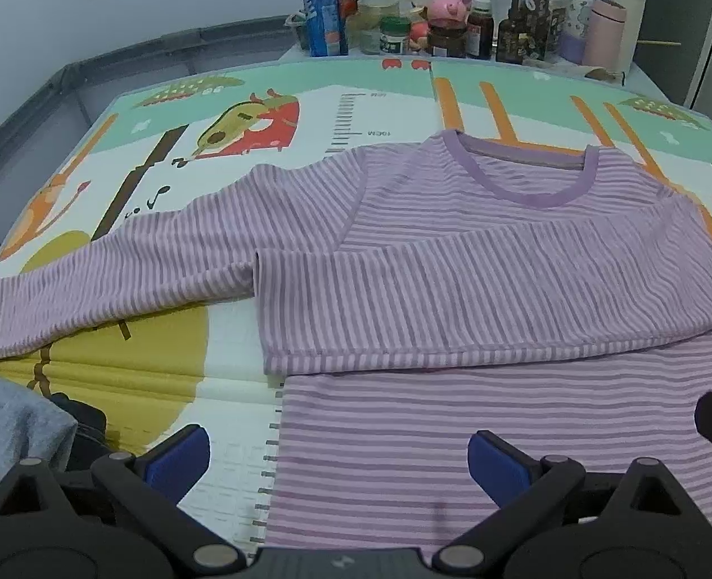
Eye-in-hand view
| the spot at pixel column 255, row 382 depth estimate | 27.9 centimetres |
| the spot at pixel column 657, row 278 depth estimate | 30.4 centimetres |
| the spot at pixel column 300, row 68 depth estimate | 62.3 centimetres |
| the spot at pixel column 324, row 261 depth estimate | 31.7 centimetres |
